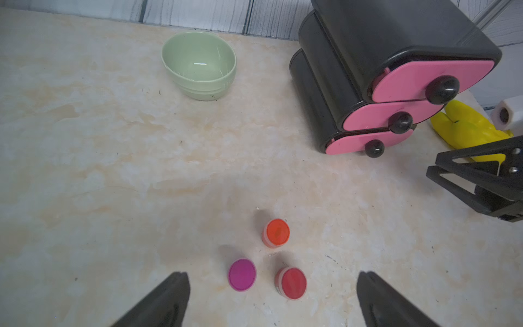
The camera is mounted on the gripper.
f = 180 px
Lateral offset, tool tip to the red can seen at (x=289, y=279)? 0.026 meters to the right.
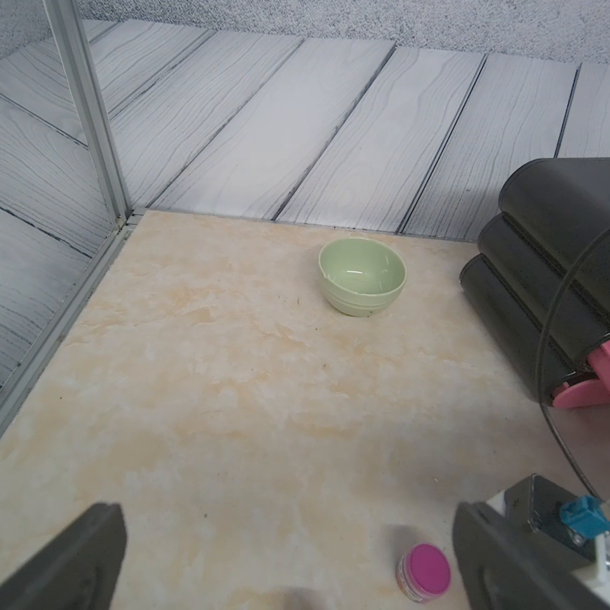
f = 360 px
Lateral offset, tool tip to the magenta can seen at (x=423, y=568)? 0.109 meters to the right.
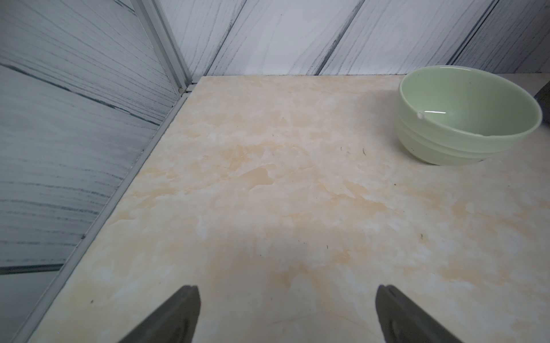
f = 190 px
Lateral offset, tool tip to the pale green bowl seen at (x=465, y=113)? 0.210 meters to the right.
